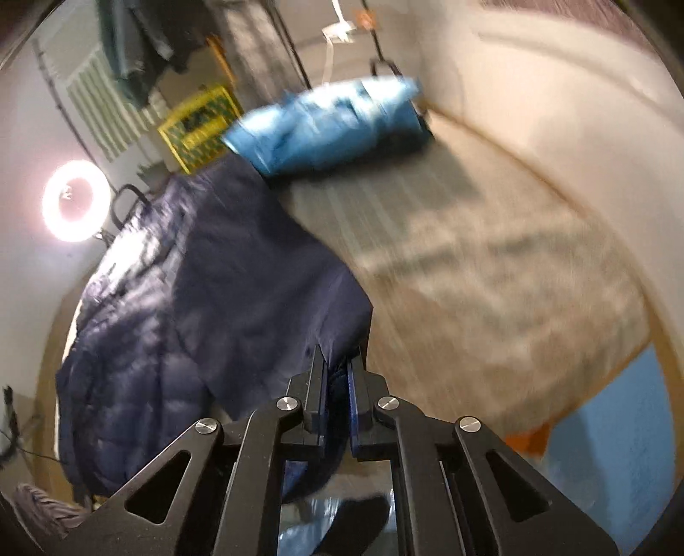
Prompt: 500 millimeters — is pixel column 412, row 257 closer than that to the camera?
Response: Yes.

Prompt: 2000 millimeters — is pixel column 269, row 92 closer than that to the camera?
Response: Yes.

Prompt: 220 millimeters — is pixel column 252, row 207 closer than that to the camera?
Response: No.

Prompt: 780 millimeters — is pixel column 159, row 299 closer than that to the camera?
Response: Yes.

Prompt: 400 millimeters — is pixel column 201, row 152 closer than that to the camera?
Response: No.

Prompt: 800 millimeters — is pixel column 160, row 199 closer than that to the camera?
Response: Yes.

